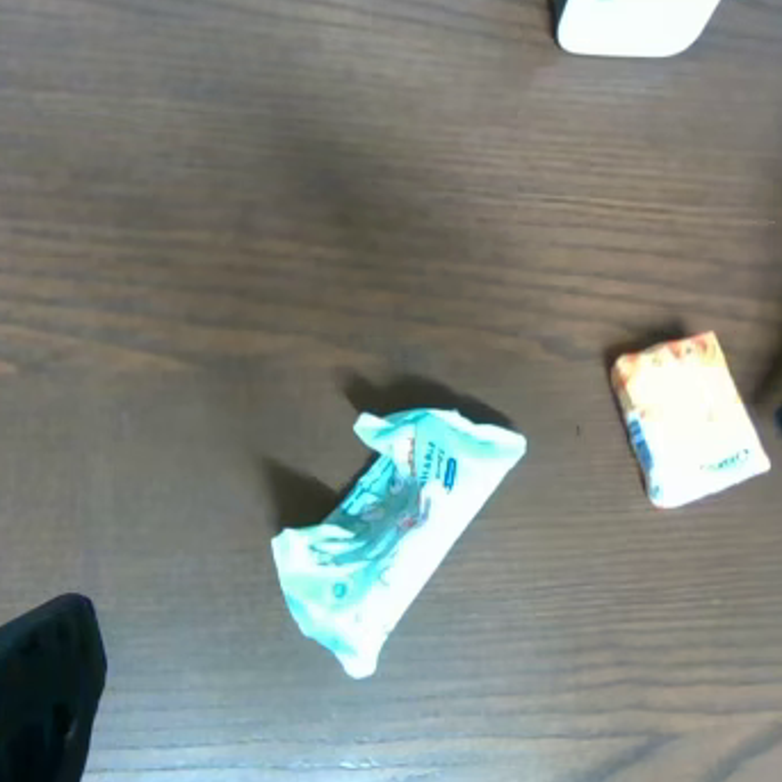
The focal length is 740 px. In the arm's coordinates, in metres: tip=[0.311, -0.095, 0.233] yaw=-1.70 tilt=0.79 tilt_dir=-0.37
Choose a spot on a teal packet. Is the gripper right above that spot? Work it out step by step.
Teal packet: at (356, 561)
Going straight down, the gripper lands at: (323, 616)
Error right in the image ≈ 0.012 m
Error up in the image ≈ 0.021 m
Image right, in the arm's axes = (cos(yaw), sin(yaw)) = (cos(-1.70), sin(-1.70)) = (-0.129, -0.992)
Image up, in the arm's axes = (-sin(yaw), cos(yaw)) = (0.992, -0.129)
Move = error right × image right + error up × image up = 0.012 × (-0.129, -0.992) + 0.021 × (0.992, -0.129) = (0.019, -0.015) m
Goal = tip + move = (0.311, -0.095) + (0.019, -0.015) = (0.330, -0.110) m
Length of the move = √(0.019² + (-0.015)²) = 0.024 m
Lined up (within 0.02 m)? 0.024 ≥ 0.02, so no
